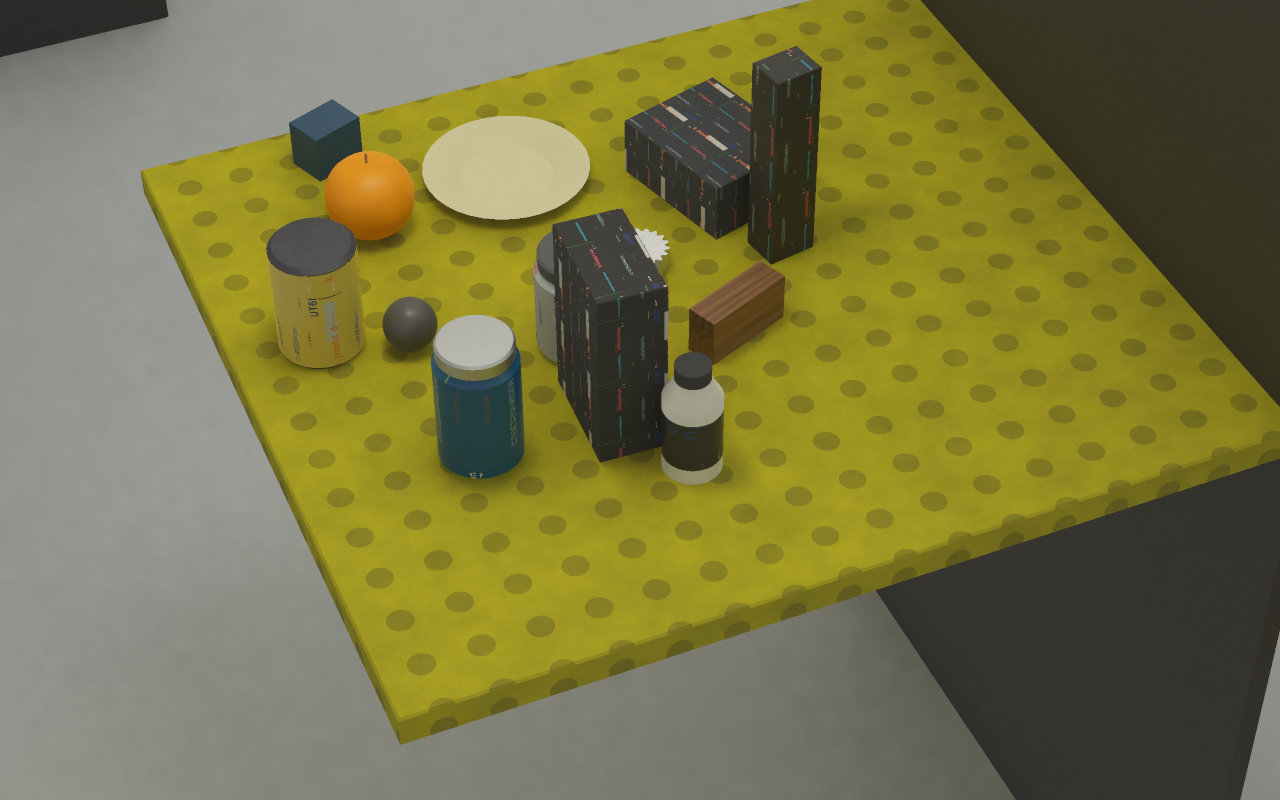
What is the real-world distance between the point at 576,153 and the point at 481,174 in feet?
0.29

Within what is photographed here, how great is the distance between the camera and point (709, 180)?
232.6 centimetres

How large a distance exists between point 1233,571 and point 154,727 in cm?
130.9

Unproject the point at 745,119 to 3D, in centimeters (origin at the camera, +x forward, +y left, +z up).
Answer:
(239.0, -9.5, 25.2)

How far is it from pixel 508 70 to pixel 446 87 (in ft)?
0.33

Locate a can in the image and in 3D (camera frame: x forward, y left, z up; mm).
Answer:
(316, 292), at (2174, 264, 88)

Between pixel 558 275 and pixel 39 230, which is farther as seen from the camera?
pixel 39 230

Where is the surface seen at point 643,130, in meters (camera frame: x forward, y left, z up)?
(2.379, -0.003, 0.241)

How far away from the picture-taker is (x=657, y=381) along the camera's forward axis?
2.11m

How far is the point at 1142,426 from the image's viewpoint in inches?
85.78

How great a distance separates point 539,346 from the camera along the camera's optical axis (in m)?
2.24

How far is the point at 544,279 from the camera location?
218.7 centimetres

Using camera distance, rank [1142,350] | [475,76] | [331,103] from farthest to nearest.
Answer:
[475,76], [331,103], [1142,350]

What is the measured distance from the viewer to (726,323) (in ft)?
7.28

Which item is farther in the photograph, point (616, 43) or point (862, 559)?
point (616, 43)

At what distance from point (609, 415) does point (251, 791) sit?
1.05 m

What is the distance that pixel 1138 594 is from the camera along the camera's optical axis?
2.54 m

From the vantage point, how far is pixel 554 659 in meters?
2.00

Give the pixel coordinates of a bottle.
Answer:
[692,421]
